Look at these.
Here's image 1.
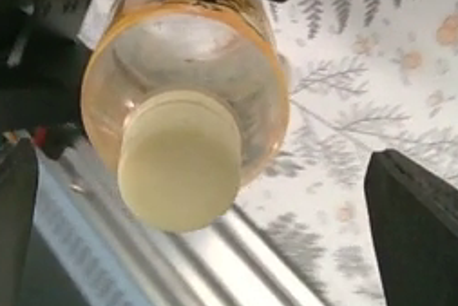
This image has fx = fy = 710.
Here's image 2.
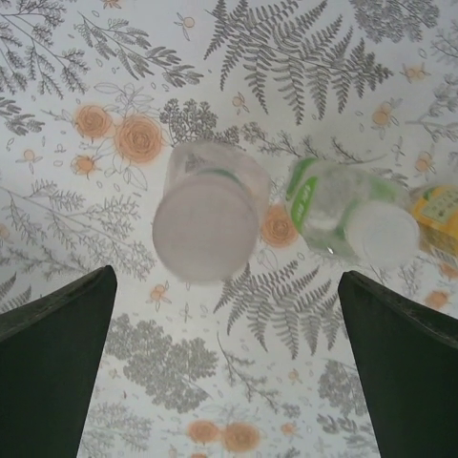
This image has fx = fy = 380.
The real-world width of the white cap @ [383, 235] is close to 0.036 m.
